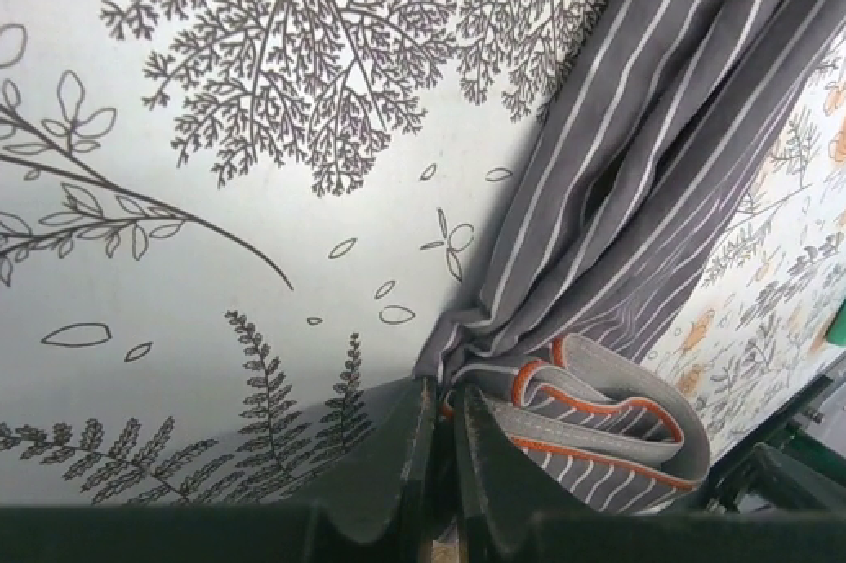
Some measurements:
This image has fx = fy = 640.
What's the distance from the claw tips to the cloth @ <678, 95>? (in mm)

Approx. 82mm.

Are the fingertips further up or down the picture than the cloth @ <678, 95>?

Down.

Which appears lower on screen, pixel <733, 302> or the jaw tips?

The jaw tips.

